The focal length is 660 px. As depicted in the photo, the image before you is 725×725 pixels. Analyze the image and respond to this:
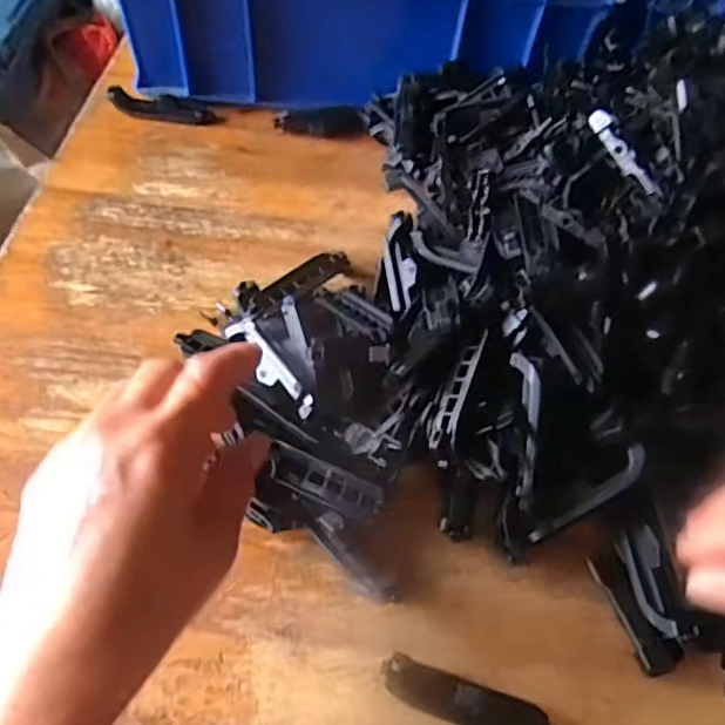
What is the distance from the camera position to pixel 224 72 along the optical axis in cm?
48.4

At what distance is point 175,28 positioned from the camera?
460mm

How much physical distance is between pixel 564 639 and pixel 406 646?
0.07m

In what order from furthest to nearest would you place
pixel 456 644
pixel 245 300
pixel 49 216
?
pixel 49 216 → pixel 245 300 → pixel 456 644

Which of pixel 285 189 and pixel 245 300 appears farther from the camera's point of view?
pixel 285 189

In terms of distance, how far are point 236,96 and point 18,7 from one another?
0.87 meters

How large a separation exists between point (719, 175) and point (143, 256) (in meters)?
0.33

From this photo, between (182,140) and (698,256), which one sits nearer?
(698,256)

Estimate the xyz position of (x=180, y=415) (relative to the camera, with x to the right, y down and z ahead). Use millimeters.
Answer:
(-59, 17, 212)

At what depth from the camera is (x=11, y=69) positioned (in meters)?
1.04

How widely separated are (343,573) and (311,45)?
0.37 m

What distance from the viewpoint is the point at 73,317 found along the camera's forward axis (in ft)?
1.26

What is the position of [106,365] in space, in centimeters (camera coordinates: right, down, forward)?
(-14.3, 0.2, 36.8)

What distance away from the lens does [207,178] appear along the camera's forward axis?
0.46 metres

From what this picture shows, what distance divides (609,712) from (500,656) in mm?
50

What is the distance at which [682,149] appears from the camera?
34.1 cm

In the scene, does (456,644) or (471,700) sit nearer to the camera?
(471,700)

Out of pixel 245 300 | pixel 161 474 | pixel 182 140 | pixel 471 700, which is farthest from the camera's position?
pixel 182 140

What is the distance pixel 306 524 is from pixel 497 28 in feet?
1.20

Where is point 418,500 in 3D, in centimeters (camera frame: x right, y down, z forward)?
(2.8, 6.9, 33.2)

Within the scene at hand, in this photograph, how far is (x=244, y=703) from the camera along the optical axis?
27.7cm

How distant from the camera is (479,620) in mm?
306

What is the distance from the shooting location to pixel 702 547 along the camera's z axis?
0.801ft
